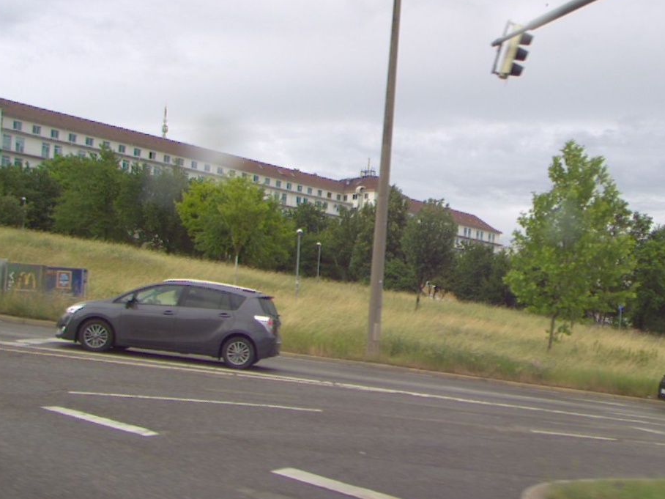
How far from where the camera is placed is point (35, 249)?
4557cm

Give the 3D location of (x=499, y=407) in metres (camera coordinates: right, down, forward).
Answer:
(3.14, 2.84, 13.12)

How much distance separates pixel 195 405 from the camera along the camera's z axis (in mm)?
9079

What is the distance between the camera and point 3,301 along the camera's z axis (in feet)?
69.8

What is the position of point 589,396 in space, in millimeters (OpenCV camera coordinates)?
(7412, 4055, 19814)

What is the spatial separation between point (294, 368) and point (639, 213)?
5383cm

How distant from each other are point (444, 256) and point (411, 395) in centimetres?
2851

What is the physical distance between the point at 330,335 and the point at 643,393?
9528mm

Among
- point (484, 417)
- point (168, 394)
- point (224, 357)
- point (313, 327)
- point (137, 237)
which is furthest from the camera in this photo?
point (137, 237)

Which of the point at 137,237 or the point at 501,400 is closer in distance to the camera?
the point at 501,400

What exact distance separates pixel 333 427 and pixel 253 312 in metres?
6.81

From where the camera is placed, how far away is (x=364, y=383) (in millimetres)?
15300

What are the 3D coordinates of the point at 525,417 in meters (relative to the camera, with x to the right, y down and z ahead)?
(3.27, 2.73, 11.80)

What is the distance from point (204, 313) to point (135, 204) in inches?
2370

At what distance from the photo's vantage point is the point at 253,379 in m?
12.9

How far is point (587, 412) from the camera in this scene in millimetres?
14584

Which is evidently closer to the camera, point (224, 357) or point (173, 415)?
point (173, 415)

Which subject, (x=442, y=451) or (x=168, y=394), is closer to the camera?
(x=442, y=451)

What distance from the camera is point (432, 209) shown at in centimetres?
4233

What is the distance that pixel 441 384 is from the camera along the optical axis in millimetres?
18137

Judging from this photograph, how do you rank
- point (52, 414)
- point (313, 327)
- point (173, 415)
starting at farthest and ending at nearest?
point (313, 327) > point (173, 415) > point (52, 414)

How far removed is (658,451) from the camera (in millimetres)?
9348

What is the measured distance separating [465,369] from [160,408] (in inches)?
533
